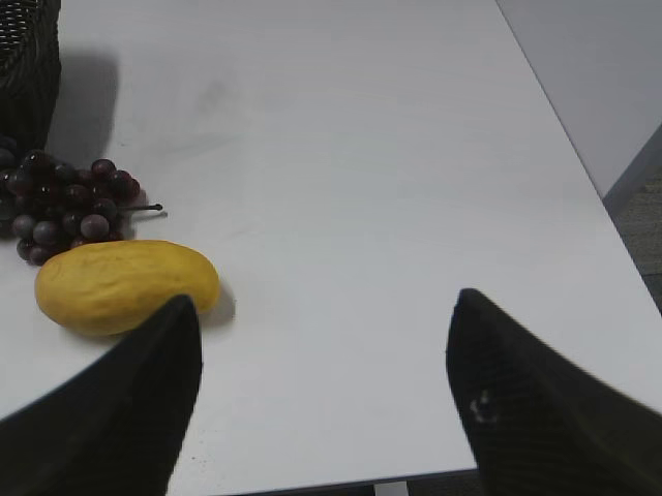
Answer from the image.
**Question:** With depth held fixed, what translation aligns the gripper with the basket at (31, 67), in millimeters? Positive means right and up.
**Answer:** [-245, 19]

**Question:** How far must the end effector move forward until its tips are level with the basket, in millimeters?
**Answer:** 359

